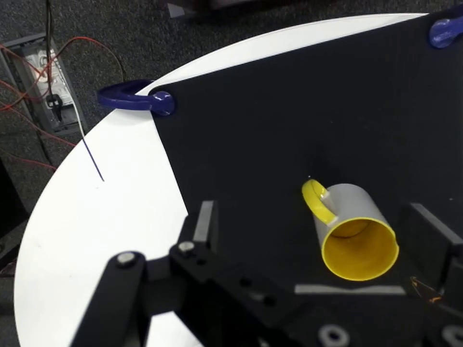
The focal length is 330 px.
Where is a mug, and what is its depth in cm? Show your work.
Position in the image: (356, 237)
Edge pixels: (339, 184), (369, 279)
Apparent size = √((369 − 339)² + (279 − 184)²) = 100 px
True size ≈ 12.0 cm
Depth = focal length × true size / apparent size = 330 × 12.0 / 100 = 39.6 cm
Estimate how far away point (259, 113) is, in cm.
41.4
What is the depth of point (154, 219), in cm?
48.7
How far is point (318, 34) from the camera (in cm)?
37.6
